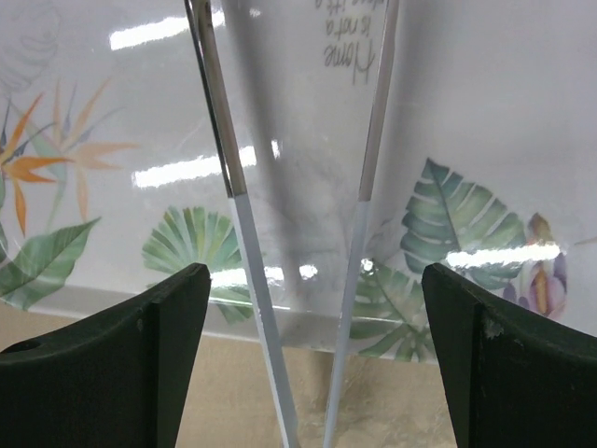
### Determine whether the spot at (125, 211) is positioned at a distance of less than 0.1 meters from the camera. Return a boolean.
False

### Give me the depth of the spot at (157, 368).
0.103 meters.

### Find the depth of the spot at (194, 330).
0.134 meters.

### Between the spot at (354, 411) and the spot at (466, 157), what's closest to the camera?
The spot at (466, 157).

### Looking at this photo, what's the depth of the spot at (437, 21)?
0.169 meters.

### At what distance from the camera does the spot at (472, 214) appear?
0.182 meters.

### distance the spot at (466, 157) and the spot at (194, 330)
0.135 meters.

